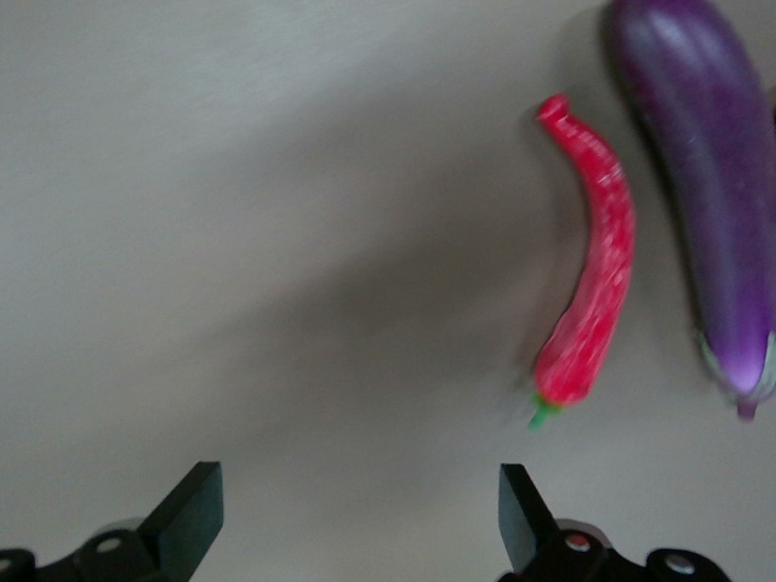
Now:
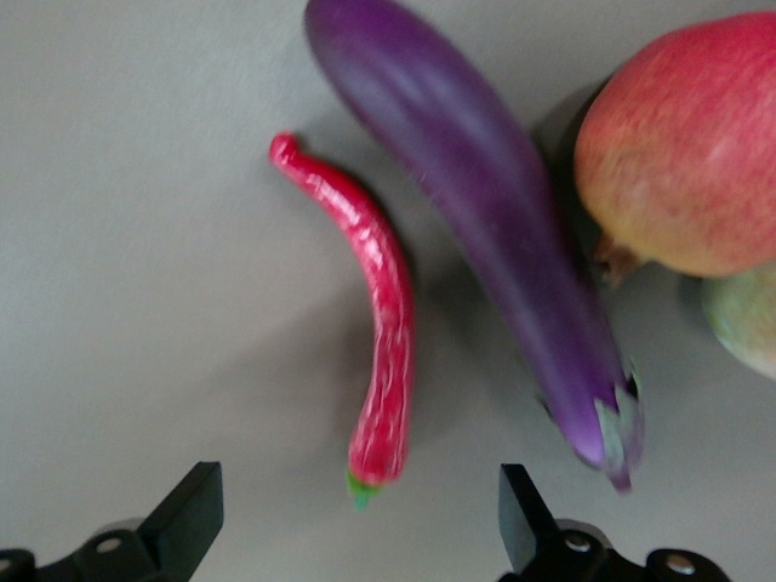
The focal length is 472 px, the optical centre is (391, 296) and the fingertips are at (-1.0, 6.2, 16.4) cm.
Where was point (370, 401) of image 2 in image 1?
[580, 330]
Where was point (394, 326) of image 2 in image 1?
[620, 266]
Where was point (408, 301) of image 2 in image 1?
[634, 246]
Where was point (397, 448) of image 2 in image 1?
[593, 371]
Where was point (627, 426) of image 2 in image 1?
out of view
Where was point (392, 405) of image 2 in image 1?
[600, 333]
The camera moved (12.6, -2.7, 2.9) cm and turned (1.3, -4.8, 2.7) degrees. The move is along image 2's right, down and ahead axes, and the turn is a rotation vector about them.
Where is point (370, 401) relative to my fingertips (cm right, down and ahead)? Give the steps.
Same point in image 1: (580, 330)
Lens distortion: small
Without the rotation = (580, 330) rotated by (-1.3, 4.8, -2.7) degrees = (630, 332)
Disparity in x = 630 − 370 = 260 px
Pixels from centre = 630 − 391 = 239 px
Depth = (focal length × move right − pixels from centre × move ahead) / disparity = (472 × 12.6 − 239 × 2.9) / 260 = (5947.2 − 693.1) / 260 = 5254.1 / 260 = 20.2 cm
Right of the camera = (x − centre x) × depth / focal length = (370 − 391) × 20.2 / 472 = -0.9 cm
Down from the camera = (y − centre y) × depth / focal length = (401 − 296) × 20.2 / 472 = 4.5 cm
From the fingertips = (right, down, depth) − fingertips = (-0.9, 4.5, 20.2) − (-1.0, 6.2, 16.4) = (0.1, -1.7, 3.8) cm
If I closed now, would that point be between the fingertips? no
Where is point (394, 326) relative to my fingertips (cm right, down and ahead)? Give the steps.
Same point in image 1: (620, 266)
Lens distortion: small
Without the rotation = (620, 266) rotated by (-1.3, 4.8, -2.7) degrees = (669, 263)
Disparity in x = 669 − 394 = 275 px
Pixels from centre = 669 − 391 = 278 px
Depth = (focal length × move right − pixels from centre × move ahead) / disparity = (472 × 12.6 − 278 × 2.9) / 275 = (5947.2 − 806.2) / 275 = 5141 / 275 = 18.7 cm
Right of the camera = (x − centre x) × depth / focal length = (394 − 391) × 18.7 / 472 = 0.1 cm
Down from the camera = (y − centre y) × depth / focal length = (326 − 296) × 18.7 / 472 = 1.2 cm
From the fingertips = (right, down, depth) − fingertips = (0.1, 1.2, 18.7) − (-1.0, 6.2, 16.4) = (1.1, -5.0, 2.3) cm
If I closed now, would that point be between the fingertips? no
